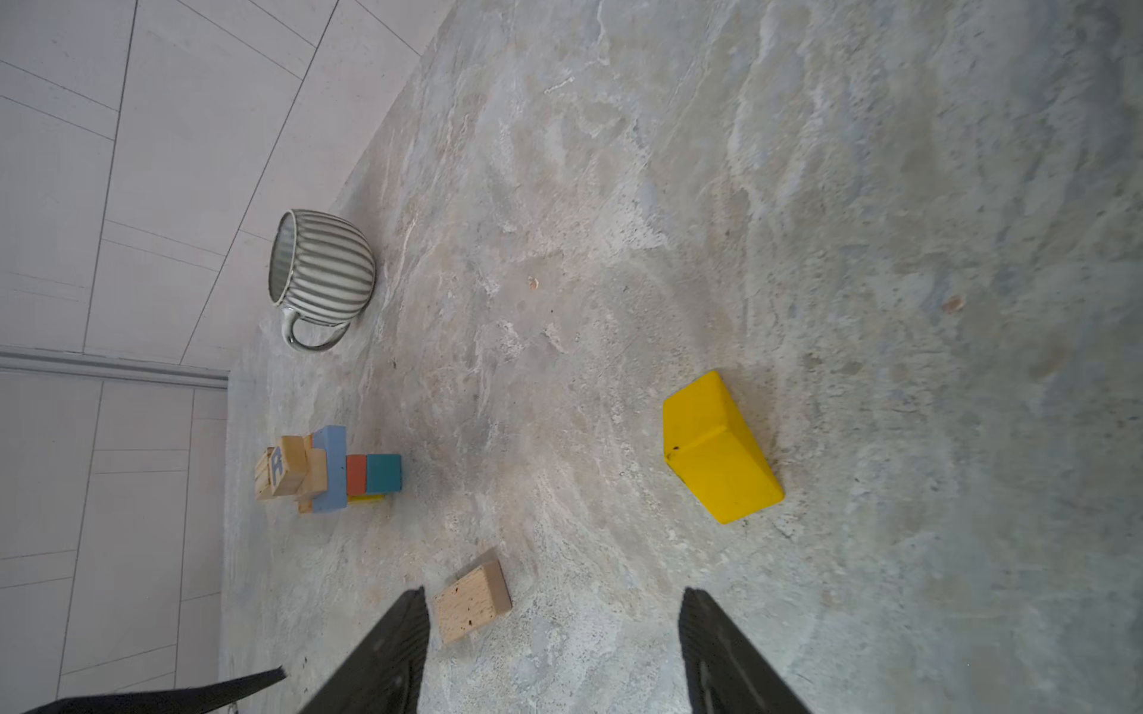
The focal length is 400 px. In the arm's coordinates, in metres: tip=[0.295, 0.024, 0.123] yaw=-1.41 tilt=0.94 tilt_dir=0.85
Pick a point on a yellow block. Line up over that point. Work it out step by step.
Yellow block: at (712, 452)
Going straight down, the gripper lands at: (712, 548)
Error right in the image ~ 0.012 m
Error up in the image ~ 0.038 m
Image right, in the arm's axes = (cos(yaw), sin(yaw)) = (cos(-1.41), sin(-1.41)) = (0.160, -0.987)
Image up, in the arm's axes = (-sin(yaw), cos(yaw)) = (0.987, 0.160)
Move = error right * image right + error up * image up = 0.012 * (0.160, -0.987) + 0.038 * (0.987, 0.160) = (0.039, -0.006) m
Goal = tip + move = (0.295, 0.024) + (0.039, -0.006) = (0.334, 0.018) m
Distance to move = sqrt(0.039**2 + (-0.006)**2) = 0.039 m
Lined up before the move (within 0.02 m)? 0.039 >= 0.02, so no
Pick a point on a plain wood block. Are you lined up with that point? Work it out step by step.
Plain wood block: at (474, 601)
Going straight down, the gripper lands at: (712, 548)
Error right in the image ~ -0.146 m
Error up in the image ~ -0.041 m
Image right, in the arm's axes = (cos(yaw), sin(yaw)) = (cos(-1.41), sin(-1.41)) = (0.160, -0.987)
Image up, in the arm's axes = (-sin(yaw), cos(yaw)) = (0.987, 0.160)
Move = error right * image right + error up * image up = -0.146 * (0.160, -0.987) + (-0.041) * (0.987, 0.160) = (-0.064, 0.138) m
Goal = tip + move = (0.295, 0.024) + (-0.064, 0.138) = (0.231, 0.162) m
Distance to move = sqrt((-0.064)**2 + 0.138**2) = 0.152 m
Lined up (within 0.02 m)? 0.152 >= 0.02, so no
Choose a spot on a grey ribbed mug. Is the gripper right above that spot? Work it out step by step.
Grey ribbed mug: at (323, 269)
Going straight down, the gripper lands at: (712, 548)
Error right in the image ~ -0.308 m
Error up in the image ~ 0.204 m
Image right, in the arm's axes = (cos(yaw), sin(yaw)) = (cos(-1.41), sin(-1.41)) = (0.160, -0.987)
Image up, in the arm's axes = (-sin(yaw), cos(yaw)) = (0.987, 0.160)
Move = error right * image right + error up * image up = -0.308 * (0.160, -0.987) + 0.204 * (0.987, 0.160) = (0.152, 0.337) m
Goal = tip + move = (0.295, 0.024) + (0.152, 0.337) = (0.447, 0.361) m
Distance to move = sqrt(0.152**2 + 0.337**2) = 0.370 m
Lined up (within 0.02 m)? 0.370 >= 0.02, so no
